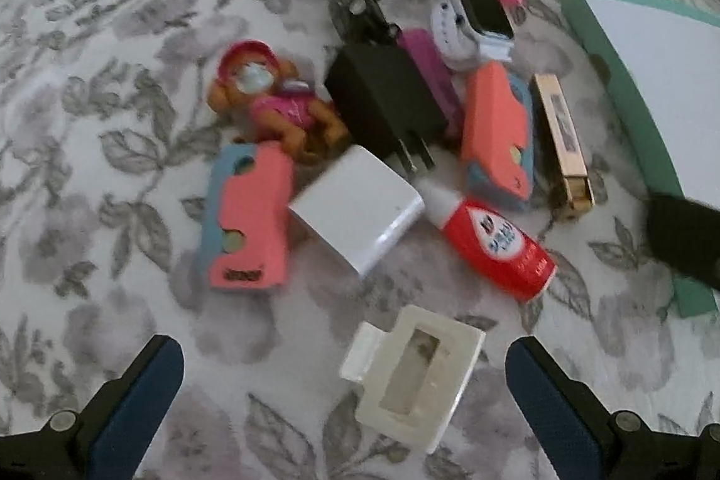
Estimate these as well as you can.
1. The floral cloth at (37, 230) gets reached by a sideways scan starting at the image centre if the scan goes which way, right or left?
Left.
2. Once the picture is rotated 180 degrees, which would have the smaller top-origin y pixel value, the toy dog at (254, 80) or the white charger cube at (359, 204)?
The white charger cube.
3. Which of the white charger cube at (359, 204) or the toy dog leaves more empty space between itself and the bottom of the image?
The toy dog.
